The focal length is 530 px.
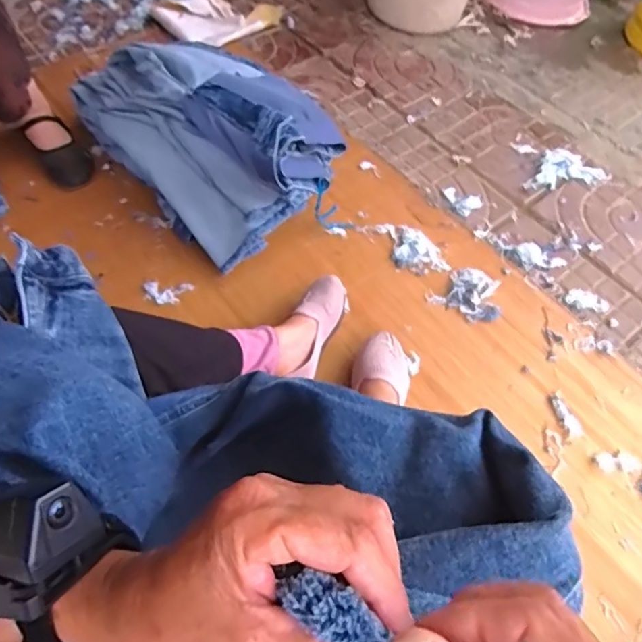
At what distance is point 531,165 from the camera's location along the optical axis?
1203 millimetres

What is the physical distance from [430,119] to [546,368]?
69.4cm

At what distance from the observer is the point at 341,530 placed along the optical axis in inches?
7.30

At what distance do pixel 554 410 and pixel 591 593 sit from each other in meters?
0.254

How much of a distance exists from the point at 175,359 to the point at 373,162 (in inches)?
27.65

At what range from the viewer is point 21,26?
1.635m

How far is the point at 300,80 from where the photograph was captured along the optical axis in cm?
136.6

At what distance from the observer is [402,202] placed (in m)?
1.076

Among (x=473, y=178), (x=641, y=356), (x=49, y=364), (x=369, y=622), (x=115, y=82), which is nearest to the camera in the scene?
(x=369, y=622)

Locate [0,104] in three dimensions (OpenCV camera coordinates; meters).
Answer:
(-0.581, -0.391, 0.925)

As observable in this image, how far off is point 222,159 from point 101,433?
660 mm

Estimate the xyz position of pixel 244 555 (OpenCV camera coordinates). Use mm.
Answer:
(-27, 82, 183)

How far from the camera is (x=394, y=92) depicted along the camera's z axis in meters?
1.350

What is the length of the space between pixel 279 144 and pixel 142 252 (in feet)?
1.077

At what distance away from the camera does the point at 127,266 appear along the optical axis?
933 mm

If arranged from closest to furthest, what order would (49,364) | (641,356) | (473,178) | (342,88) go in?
(49,364), (641,356), (473,178), (342,88)

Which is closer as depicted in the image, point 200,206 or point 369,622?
point 369,622

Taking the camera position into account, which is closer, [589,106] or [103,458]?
[103,458]

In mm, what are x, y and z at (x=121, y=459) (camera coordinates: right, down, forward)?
(-153, 106, 397)

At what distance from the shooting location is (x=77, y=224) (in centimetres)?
98.6

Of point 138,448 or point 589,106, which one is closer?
point 138,448

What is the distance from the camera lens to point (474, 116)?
1.284 m

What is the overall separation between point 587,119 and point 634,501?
97.8 centimetres
